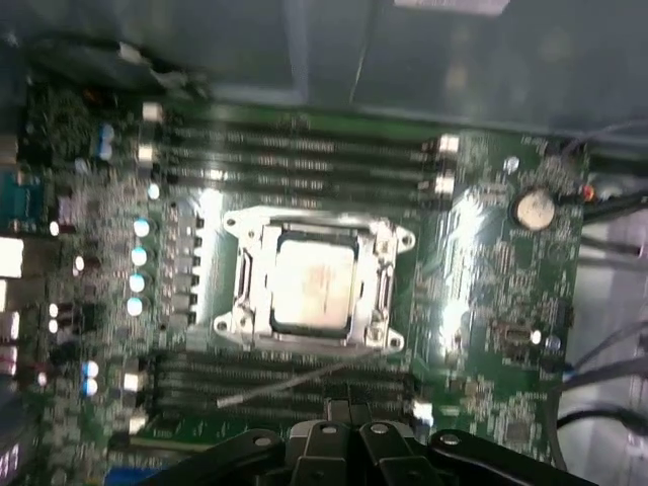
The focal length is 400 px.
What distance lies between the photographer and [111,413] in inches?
8.68

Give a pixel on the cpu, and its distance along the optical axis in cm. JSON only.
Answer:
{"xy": [314, 285], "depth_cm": 21.1}

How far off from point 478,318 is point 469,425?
61 millimetres

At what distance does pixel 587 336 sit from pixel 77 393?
0.974 feet

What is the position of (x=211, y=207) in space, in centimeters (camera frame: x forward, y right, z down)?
(21.7, -6.1, -2.2)

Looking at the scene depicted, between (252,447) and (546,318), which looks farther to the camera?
(546,318)

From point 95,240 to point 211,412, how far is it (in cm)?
11.3

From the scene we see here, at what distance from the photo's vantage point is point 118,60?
174mm

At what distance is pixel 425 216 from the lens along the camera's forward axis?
0.22 metres

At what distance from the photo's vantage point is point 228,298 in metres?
0.22

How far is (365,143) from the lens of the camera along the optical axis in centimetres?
21.5

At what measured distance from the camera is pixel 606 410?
233 millimetres

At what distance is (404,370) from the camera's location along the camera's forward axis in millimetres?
222

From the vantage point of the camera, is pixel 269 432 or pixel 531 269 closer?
pixel 269 432

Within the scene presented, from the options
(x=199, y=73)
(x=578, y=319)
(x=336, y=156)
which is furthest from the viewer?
(x=578, y=319)

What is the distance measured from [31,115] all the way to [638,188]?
0.35 metres

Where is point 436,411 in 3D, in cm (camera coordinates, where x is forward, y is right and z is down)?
(22.4, 6.3, 9.2)

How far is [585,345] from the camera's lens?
23.8cm
